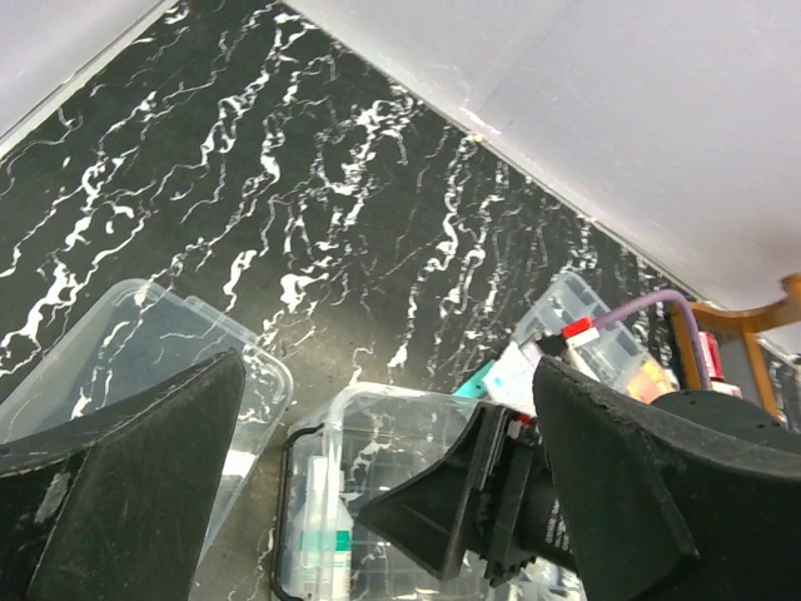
Aligning the TCP with the white bottle at (321,545) requires a shift to the left.
